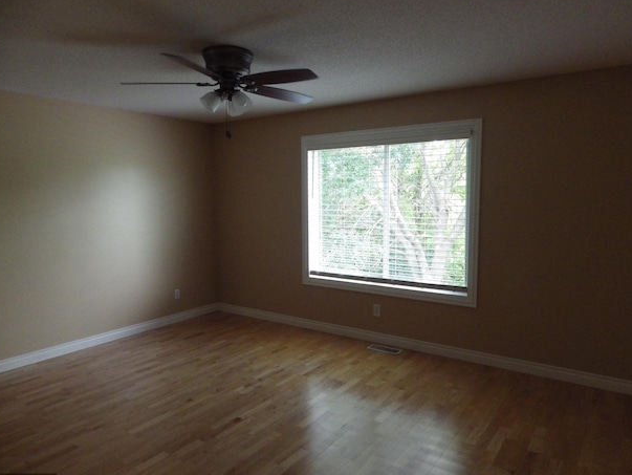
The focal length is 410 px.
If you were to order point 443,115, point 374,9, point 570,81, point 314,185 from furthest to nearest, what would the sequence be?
point 314,185 → point 443,115 → point 570,81 → point 374,9

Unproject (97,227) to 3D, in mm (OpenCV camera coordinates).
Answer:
(-2267, -109, 4358)

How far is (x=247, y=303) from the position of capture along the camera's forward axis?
17.7ft

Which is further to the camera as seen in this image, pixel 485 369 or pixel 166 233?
pixel 166 233

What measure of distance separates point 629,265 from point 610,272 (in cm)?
13

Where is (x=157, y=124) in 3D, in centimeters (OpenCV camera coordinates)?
(-183, -131, 485)

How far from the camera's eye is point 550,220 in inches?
131

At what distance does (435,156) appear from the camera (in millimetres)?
3882

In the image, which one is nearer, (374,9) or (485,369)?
(374,9)

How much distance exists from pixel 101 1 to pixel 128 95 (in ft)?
6.42

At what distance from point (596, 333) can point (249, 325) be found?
3.49 meters

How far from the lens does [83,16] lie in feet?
7.16

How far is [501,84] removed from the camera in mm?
3469

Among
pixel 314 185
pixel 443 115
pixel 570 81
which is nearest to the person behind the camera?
pixel 570 81

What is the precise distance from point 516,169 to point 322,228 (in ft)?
6.97

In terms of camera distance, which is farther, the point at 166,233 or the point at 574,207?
the point at 166,233

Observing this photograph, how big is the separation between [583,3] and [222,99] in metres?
2.12

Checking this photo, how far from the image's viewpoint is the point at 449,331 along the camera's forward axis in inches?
152

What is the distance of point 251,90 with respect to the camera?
2773 mm

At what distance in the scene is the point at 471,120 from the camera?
3.62 metres

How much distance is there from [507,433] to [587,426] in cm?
56

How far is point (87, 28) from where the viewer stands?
91.9 inches

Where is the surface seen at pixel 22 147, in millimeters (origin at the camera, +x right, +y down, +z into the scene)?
(-2632, -809, 3776)
